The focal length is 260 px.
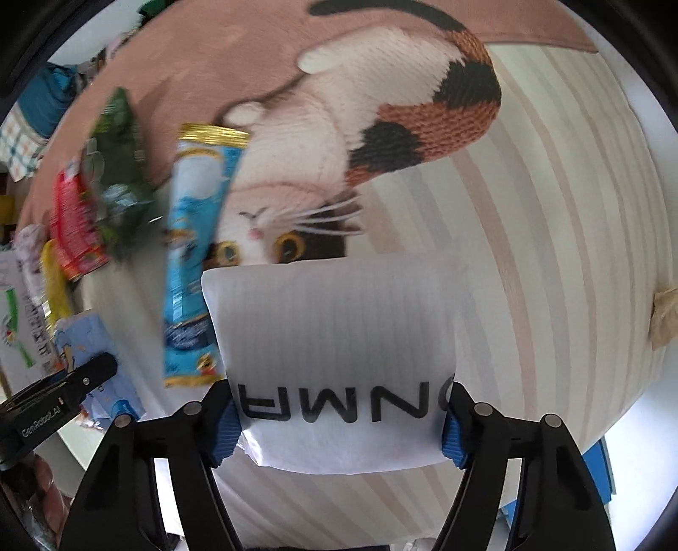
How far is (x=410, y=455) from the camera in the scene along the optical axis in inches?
3.24

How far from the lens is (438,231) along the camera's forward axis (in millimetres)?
114

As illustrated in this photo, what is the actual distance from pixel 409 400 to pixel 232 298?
0.229 ft

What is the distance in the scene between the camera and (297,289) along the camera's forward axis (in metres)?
0.08

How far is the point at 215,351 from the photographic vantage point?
12.7 centimetres

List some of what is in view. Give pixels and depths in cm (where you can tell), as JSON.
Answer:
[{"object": "white pack", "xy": [339, 360], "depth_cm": 8.1}, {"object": "tissue pack", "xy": [89, 339]}]

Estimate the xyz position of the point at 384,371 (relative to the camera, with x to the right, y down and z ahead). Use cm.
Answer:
(1.5, 2.7, 8.0)

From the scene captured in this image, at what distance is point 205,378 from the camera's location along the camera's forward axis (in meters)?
0.13

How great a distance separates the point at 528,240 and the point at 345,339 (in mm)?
111

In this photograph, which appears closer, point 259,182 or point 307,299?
point 307,299

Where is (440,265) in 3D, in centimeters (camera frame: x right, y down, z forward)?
(3.4, -0.7, 8.0)

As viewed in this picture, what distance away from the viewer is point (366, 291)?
81mm

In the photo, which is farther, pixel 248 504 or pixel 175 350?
pixel 248 504

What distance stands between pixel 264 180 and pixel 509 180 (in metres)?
0.12

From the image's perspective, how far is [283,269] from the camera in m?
0.08

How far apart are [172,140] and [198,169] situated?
38 mm

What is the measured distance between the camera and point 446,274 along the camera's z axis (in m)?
0.08

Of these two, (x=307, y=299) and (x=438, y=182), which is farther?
(x=438, y=182)
